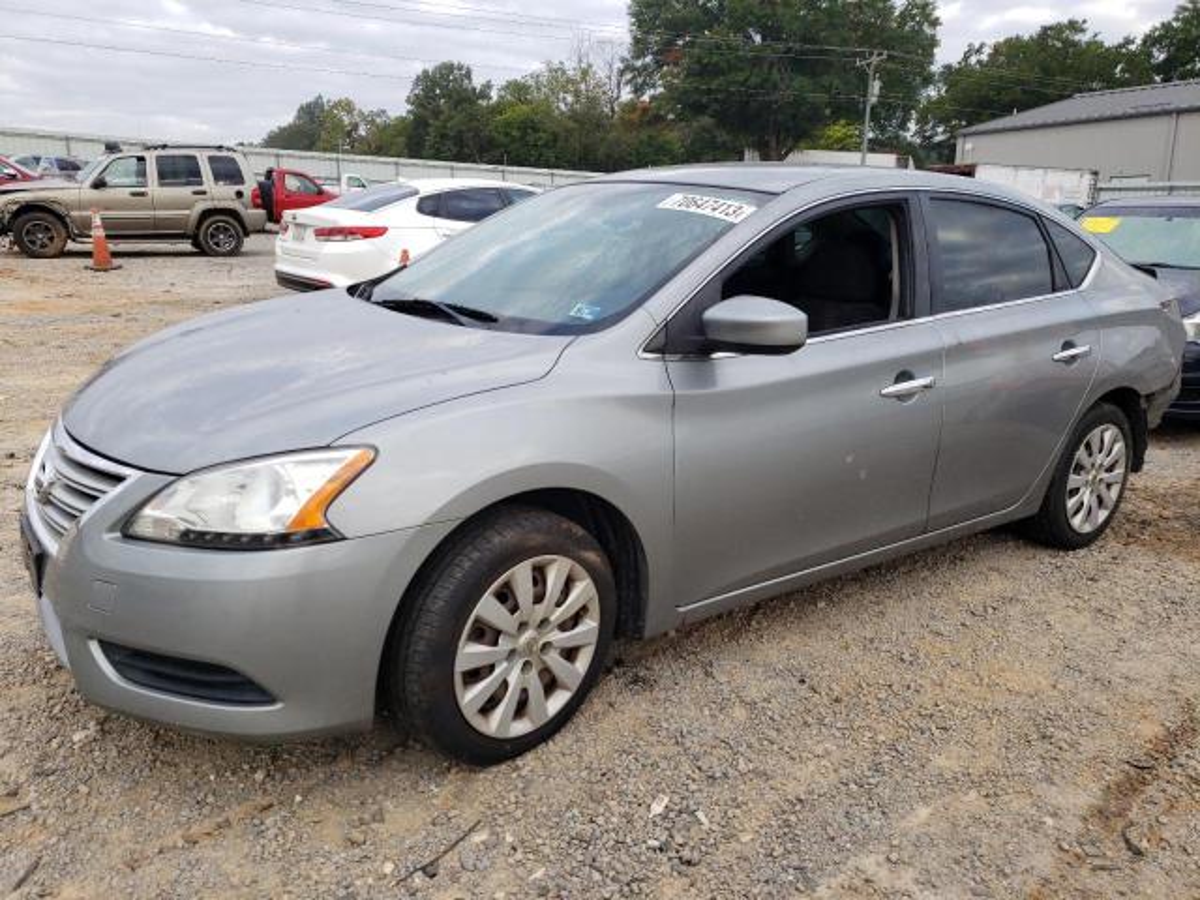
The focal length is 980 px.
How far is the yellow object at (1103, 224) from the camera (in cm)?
780.1
